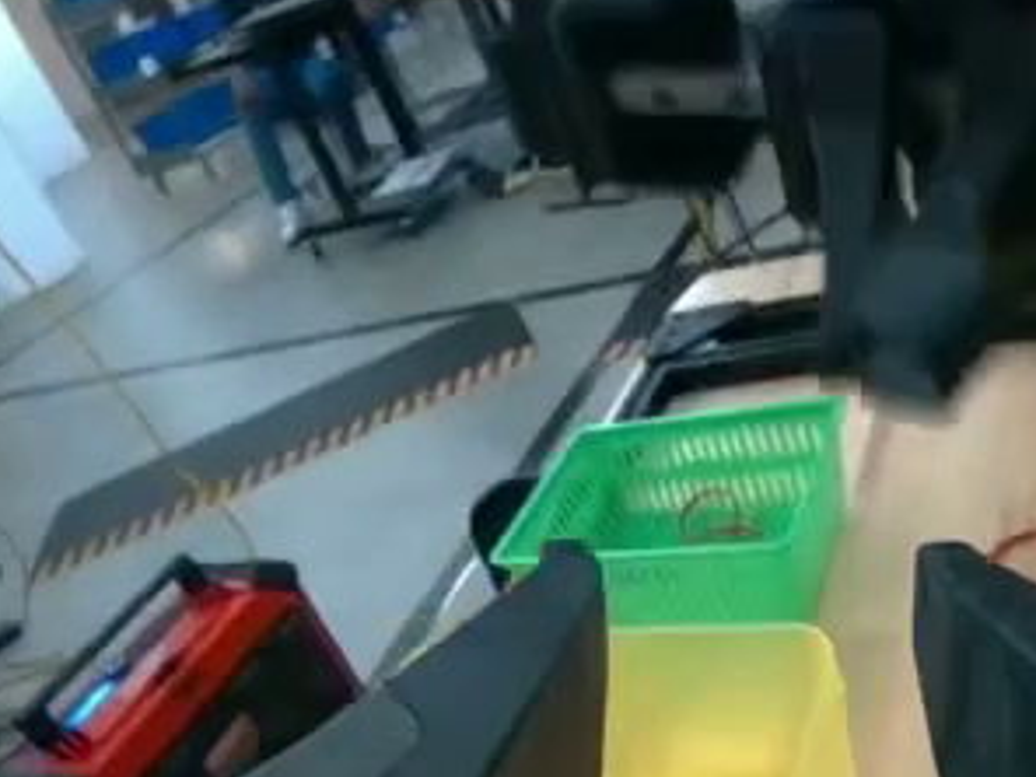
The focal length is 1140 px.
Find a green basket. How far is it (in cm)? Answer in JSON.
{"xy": [701, 498], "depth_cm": 59.3}
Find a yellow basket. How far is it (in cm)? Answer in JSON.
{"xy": [726, 715], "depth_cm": 43.8}
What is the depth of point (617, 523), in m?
0.605
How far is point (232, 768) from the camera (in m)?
1.604
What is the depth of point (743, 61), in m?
0.271
